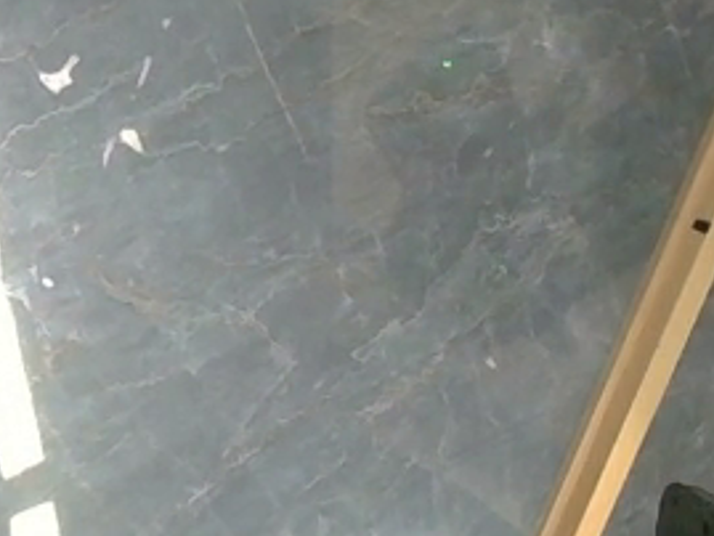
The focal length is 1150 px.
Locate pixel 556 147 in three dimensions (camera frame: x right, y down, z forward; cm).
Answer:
(6.5, -3.9, 38.4)

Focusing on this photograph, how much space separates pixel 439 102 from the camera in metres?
0.351

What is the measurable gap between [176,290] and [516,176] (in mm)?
124

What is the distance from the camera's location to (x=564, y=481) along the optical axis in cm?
43.7

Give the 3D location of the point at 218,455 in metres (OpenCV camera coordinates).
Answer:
(-0.041, 0.056, 0.340)

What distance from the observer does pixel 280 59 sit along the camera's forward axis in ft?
1.031

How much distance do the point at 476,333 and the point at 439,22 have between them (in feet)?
0.346

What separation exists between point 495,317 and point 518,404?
0.130ft

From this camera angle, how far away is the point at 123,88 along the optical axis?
11.44 inches

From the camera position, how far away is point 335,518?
1.233 feet

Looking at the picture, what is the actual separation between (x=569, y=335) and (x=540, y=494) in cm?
6.4

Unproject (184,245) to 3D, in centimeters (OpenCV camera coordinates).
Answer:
(-4.7, -0.6, 31.3)

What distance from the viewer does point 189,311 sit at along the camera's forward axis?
1.051 ft

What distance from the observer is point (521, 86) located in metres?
0.368

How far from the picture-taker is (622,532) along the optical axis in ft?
1.548

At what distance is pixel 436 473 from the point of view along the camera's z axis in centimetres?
39.7

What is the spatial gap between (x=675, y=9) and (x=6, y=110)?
0.232 m
